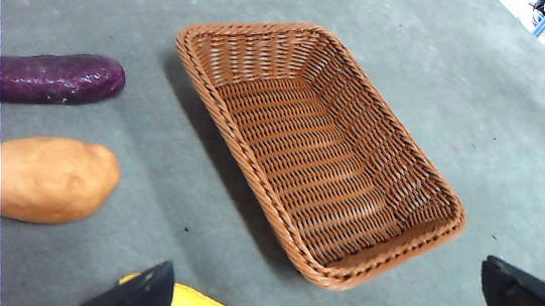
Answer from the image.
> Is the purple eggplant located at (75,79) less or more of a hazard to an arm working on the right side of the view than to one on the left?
Less
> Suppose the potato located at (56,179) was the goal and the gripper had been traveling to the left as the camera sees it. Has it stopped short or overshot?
Stopped short
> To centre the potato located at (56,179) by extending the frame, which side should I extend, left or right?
Left
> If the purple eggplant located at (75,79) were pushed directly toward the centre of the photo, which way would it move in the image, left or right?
Right
